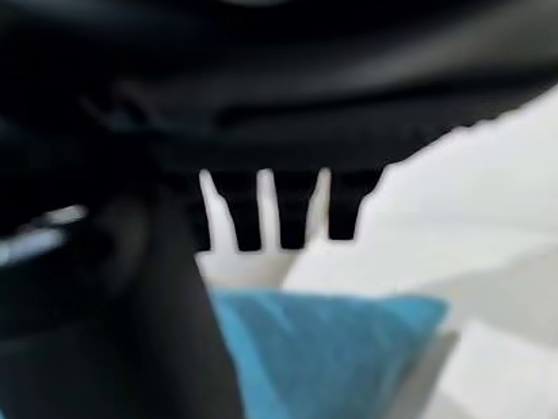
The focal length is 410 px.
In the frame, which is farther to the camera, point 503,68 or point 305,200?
point 305,200

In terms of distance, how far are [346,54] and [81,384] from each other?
56mm

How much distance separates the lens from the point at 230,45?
0.050 metres

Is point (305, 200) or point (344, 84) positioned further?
point (305, 200)

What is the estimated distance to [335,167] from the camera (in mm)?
73

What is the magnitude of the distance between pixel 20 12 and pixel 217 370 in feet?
0.191

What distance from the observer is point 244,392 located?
14.7 cm

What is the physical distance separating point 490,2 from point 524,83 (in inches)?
0.62

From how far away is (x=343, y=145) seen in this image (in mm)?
67

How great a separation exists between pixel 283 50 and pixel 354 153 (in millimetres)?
24

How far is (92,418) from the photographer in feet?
0.192

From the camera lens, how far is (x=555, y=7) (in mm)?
51

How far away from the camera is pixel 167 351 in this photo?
0.061 m

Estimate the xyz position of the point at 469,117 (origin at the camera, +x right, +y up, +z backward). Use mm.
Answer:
(29, 14, -63)

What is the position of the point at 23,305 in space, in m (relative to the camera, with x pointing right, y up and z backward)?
(-0.032, -0.012, -0.051)

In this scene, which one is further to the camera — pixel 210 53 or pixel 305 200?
pixel 305 200

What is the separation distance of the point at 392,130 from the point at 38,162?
2.01 inches

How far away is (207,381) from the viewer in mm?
69

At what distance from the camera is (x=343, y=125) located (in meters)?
0.062

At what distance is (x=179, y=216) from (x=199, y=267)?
1.1 centimetres

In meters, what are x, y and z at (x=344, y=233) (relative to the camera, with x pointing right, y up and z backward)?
(0.023, -0.009, -0.141)
